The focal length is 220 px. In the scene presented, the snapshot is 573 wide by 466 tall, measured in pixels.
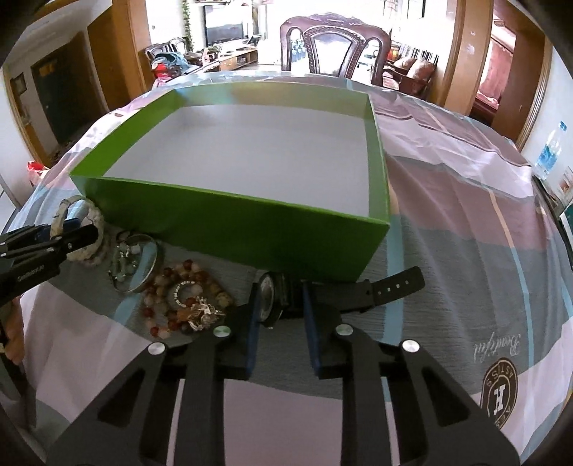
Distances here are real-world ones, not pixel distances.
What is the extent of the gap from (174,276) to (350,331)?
134 millimetres

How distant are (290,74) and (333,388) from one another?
65.6 cm

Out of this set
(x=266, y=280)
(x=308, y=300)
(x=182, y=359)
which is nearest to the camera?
(x=182, y=359)

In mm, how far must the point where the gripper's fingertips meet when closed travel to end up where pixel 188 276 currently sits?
75

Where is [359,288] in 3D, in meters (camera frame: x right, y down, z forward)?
(0.048, 0.035, 0.130)

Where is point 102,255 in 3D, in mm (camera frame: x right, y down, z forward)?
(-181, 21, 164)

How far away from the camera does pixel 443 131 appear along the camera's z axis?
0.324 meters

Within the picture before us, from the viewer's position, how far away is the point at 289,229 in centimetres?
11.1

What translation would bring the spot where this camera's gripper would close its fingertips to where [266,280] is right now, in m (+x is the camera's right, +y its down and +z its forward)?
(-0.011, -0.011, -0.009)

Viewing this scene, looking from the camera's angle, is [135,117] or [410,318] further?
[135,117]

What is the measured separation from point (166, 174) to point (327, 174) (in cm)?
18.2

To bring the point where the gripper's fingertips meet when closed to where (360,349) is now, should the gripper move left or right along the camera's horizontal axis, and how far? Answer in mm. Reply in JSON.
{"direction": "right", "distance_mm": 24}

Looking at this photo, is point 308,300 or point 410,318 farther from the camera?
point 410,318

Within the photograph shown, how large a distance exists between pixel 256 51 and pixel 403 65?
10.154 ft

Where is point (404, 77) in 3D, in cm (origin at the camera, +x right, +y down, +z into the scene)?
(126.6, -163.1, 161.7)

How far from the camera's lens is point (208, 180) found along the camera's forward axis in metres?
0.215

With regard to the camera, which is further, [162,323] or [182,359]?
[162,323]

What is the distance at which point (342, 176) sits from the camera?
217 mm

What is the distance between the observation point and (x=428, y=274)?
0.152 metres

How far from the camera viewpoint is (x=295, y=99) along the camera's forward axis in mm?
233

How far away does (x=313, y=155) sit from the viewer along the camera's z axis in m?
0.239

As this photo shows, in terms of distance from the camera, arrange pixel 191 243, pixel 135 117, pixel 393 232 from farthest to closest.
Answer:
pixel 135 117 → pixel 393 232 → pixel 191 243

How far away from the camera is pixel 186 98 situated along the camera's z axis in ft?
0.845

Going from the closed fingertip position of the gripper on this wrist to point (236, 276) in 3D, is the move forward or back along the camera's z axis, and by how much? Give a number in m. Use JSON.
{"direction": "forward", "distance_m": 0.027}

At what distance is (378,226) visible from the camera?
92 millimetres

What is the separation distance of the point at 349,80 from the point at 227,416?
66.3 cm

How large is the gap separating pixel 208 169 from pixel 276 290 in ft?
0.557
